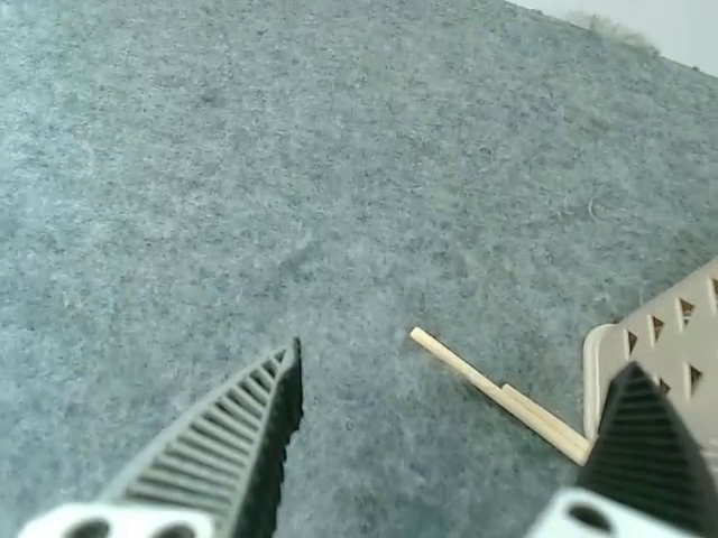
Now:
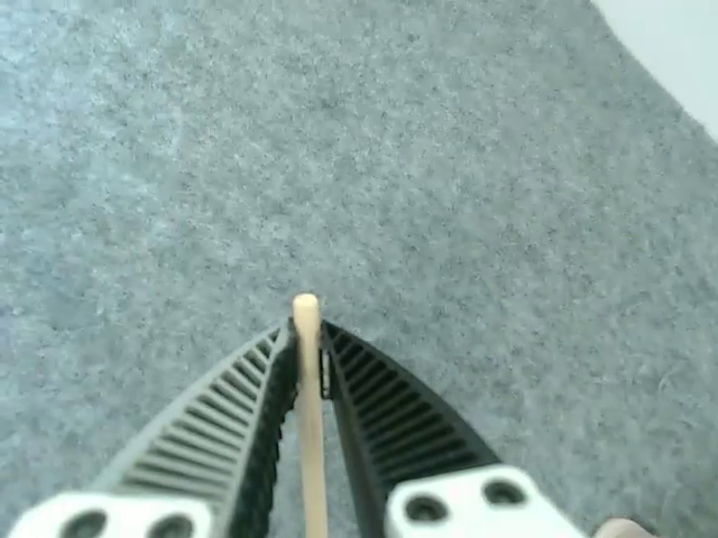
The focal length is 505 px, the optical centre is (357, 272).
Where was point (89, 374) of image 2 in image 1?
[72, 354]
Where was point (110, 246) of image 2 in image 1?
[60, 253]
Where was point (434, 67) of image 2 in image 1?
[288, 46]
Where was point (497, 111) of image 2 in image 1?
[356, 58]
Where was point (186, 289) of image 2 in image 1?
[135, 265]
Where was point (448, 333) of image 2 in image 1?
[376, 228]
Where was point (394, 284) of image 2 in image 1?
[314, 207]
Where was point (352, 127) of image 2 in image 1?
[235, 108]
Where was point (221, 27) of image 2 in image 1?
[102, 76]
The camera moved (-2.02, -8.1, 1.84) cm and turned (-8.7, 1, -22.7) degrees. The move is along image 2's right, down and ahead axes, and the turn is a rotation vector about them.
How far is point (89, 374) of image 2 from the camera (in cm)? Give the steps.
In image 1: (72, 354)
Lens distortion: small
Without the rotation = (72, 354) rotated by (8.7, -1, 22.7) degrees = (65, 160)
Shift in y = 160 - 374 = -214 px
Pixels from centre = 160 - 272 = -112 px
Depth = (focal length × move down - pixels from centre × move ahead) / shift = (505 × (-8.1) - (-112) × 1.84) / (-214) = (-4090.5 - (-206.08)) / (-214) = -3884.42 / (-214) = 18.2 cm
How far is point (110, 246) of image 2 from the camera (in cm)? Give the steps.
In image 1: (60, 253)
Lens distortion: small
Without the rotation = (60, 253) rotated by (8.7, -1, 22.7) degrees = (85, 55)
Shift in y = 55 - 246 = -191 px
Pixels from centre = 55 - 272 = -217 px
Depth = (focal length × move down - pixels from centre × move ahead) / shift = (505 × (-8.1) - (-217) × 1.84) / (-191) = (-4090.5 - (-399.28)) / (-191) = -3691.22 / (-191) = 19.3 cm
